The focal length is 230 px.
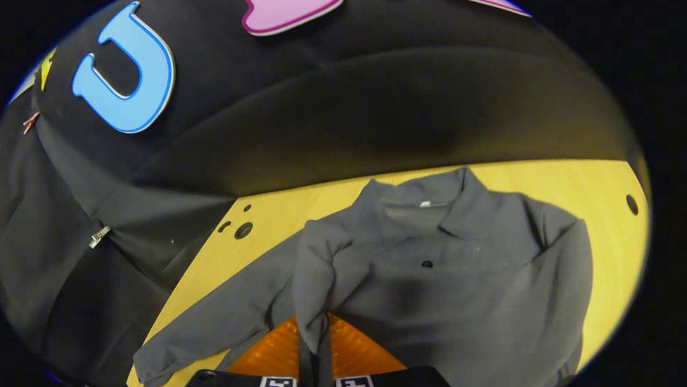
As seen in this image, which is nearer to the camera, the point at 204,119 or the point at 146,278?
the point at 204,119

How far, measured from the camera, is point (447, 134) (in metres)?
0.312

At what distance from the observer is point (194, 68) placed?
0.215 meters

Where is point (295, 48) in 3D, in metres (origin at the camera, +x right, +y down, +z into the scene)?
(-0.045, -0.192, 0.207)

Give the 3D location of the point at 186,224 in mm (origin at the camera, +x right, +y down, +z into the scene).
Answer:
(-510, 103, 605)

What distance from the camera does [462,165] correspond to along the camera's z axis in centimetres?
37.2

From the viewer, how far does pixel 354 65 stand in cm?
22.8

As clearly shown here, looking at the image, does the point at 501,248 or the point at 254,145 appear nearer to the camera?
the point at 501,248

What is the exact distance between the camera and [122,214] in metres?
0.478

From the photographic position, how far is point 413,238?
30.2cm

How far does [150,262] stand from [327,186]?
0.783 m

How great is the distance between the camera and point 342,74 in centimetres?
24.2

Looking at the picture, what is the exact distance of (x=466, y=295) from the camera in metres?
0.201

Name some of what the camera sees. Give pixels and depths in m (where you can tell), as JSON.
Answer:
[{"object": "yellow table", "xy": [613, 240]}, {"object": "garment", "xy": [462, 289], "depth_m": 0.210}]

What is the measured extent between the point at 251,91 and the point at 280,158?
0.565 feet

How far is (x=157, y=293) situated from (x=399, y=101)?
3.757 feet

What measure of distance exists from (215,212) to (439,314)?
66.8 centimetres

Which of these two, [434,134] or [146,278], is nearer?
[434,134]
